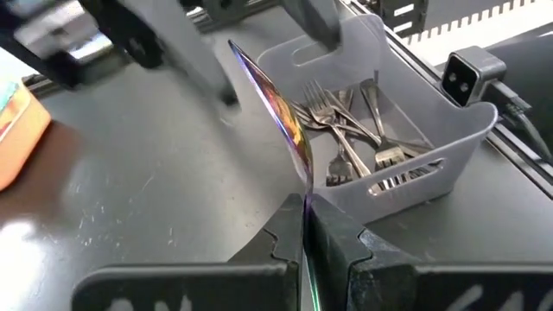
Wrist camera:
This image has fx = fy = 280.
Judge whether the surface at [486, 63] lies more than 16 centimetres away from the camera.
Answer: yes
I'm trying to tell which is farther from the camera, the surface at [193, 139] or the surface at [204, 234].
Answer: the surface at [193, 139]
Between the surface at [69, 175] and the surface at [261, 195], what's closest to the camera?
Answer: the surface at [261, 195]
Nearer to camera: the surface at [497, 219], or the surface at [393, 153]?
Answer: the surface at [497, 219]
